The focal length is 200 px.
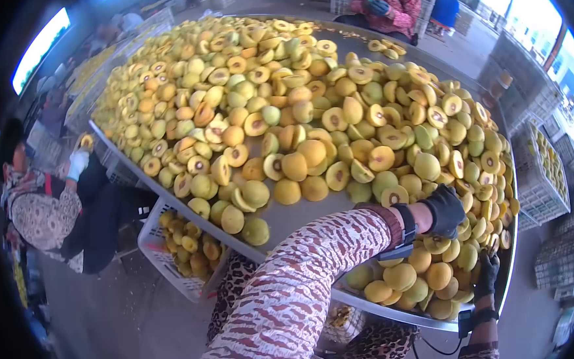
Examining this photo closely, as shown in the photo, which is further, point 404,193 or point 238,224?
point 238,224

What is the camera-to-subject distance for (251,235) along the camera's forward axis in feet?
1.392

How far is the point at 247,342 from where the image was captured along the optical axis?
11.0cm

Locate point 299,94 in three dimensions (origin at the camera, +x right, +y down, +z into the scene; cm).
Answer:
(3.2, -23.4, 51.8)

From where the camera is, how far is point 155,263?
54.3 centimetres

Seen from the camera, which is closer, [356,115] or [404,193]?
[404,193]

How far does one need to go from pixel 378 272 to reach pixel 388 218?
0.678ft

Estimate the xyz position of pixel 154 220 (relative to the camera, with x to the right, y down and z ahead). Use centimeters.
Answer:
(-49.2, 14.5, 61.1)

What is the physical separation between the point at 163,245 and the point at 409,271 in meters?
0.872

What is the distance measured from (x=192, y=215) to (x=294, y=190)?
9.80 inches

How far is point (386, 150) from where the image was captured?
0.415 meters

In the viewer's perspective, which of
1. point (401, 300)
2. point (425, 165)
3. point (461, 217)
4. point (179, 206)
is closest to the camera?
point (461, 217)

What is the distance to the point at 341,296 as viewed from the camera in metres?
0.332

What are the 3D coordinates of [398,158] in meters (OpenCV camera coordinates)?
(0.272, -0.053, 0.436)

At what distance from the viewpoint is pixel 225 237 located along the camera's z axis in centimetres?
40.7

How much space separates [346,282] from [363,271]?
46 mm

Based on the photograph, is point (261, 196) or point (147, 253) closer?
point (261, 196)

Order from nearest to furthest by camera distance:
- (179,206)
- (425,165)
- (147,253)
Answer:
(425,165), (179,206), (147,253)

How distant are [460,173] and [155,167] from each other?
86.8cm

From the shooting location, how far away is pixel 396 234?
0.828 feet

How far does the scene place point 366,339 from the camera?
1.195 feet

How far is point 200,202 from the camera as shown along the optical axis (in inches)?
17.30

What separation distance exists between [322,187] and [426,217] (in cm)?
24.0
